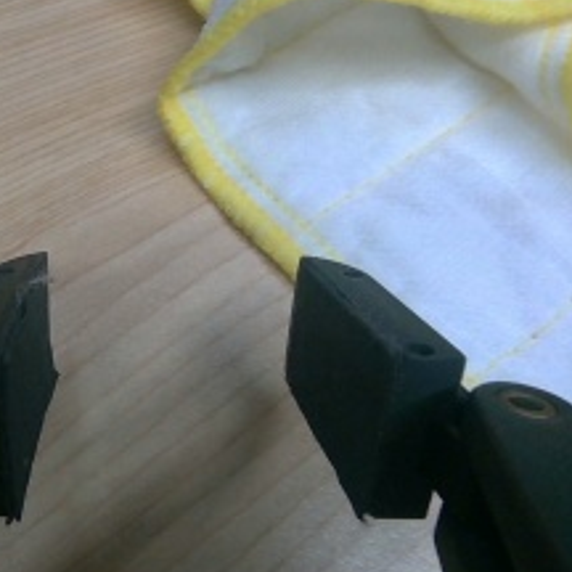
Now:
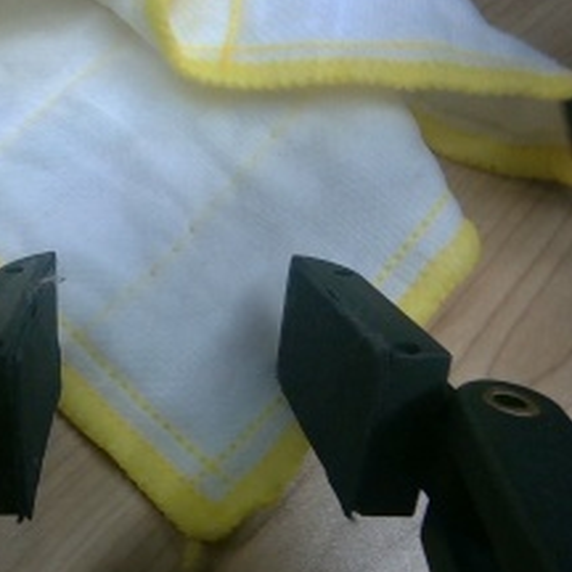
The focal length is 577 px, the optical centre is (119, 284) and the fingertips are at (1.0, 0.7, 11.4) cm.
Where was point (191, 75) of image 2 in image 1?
out of view
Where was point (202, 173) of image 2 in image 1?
out of view
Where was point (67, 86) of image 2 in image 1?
[439, 135]
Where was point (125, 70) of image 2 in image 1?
[506, 130]
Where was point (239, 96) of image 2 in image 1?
out of view
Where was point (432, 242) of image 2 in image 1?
out of view
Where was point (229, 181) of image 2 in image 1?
out of view
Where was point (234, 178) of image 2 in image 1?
out of view
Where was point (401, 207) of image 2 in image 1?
out of view
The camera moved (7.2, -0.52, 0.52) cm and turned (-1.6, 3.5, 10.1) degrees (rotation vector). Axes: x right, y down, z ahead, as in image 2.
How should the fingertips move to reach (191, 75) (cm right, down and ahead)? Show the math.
In image 1: out of view, so can't triangulate
Estimated depth ≈ 11.6 cm
Right of the camera = (x − centre x) × depth / focal length = (191 − 119) × 11.6 / 577 = 1.4 cm
Down from the camera = (y − centre y) × depth / focal length = (75 − 284) × 11.6 / 577 = -4.2 cm
From the fingertips = (right, down, depth) − fingertips = (1.4, -4.2, 11.6) − (1.0, 0.7, 11.4) = (0.4, -4.9, 0.2) cm
Would closing now pinch that exact spot? no
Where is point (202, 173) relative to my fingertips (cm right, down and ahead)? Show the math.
In image 1: out of view, so can't triangulate
Estimated depth ≈ 12.2 cm
Right of the camera = (x − centre x) × depth / focal length = (202 − 119) × 12.2 / 577 = 1.8 cm
Down from the camera = (y − centre y) × depth / focal length = (173 − 284) × 12.2 / 577 = -2.3 cm
From the fingertips = (right, down, depth) − fingertips = (1.8, -2.3, 12.2) − (1.0, 0.7, 11.4) = (0.8, -3.0, 0.8) cm
Would closing now pinch that exact spot? no
